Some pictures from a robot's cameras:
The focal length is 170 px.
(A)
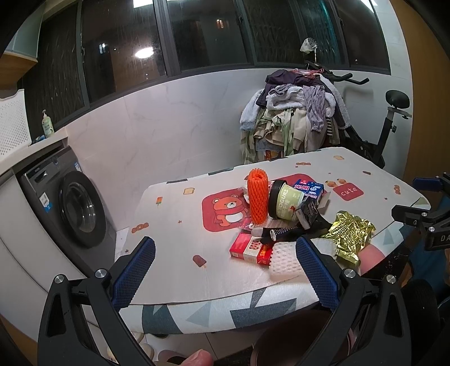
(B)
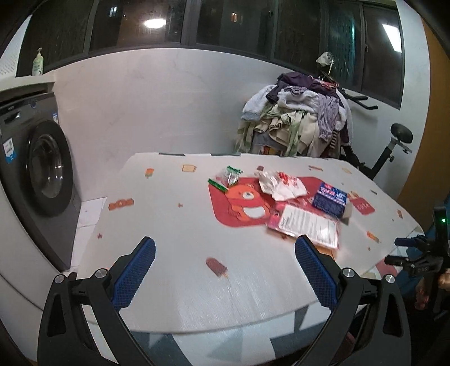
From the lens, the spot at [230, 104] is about 45.0 in away.
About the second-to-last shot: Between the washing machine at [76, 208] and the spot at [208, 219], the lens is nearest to the spot at [208, 219].
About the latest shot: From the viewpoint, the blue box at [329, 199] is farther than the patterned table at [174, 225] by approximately 2.0 in.
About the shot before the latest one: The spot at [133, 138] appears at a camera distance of 41.8 in.
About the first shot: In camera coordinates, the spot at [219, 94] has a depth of 45.8 in.
